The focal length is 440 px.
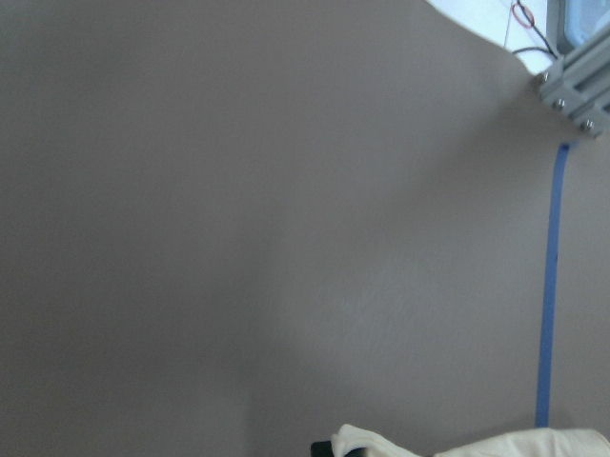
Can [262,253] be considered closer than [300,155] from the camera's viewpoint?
Yes

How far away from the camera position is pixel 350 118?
0.288 metres

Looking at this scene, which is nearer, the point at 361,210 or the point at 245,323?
the point at 245,323

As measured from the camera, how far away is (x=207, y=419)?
0.193m

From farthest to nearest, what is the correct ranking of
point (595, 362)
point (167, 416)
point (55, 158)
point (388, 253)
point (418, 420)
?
point (595, 362) > point (388, 253) > point (418, 420) > point (55, 158) > point (167, 416)

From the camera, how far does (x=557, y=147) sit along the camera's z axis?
0.363 meters

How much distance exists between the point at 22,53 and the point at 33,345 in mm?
144

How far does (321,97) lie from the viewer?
285mm

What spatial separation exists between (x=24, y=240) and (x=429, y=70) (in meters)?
0.288

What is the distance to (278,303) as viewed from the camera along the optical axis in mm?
224

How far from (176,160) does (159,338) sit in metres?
0.091

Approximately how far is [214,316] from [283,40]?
0.186 meters

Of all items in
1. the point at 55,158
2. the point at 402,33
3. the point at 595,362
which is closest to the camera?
the point at 55,158

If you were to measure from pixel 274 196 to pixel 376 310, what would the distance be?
0.277ft

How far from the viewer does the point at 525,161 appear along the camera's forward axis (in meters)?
0.341

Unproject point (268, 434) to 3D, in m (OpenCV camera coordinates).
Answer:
(-0.017, 0.092, 0.199)

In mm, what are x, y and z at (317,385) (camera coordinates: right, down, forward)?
(6, 75, 216)

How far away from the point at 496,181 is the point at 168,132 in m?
0.228

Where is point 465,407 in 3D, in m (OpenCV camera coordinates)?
(0.088, 0.097, 0.243)

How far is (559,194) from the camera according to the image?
34.3 cm

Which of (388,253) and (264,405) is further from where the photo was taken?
(388,253)

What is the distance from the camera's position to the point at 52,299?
0.187m

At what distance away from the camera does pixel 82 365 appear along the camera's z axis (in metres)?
0.182
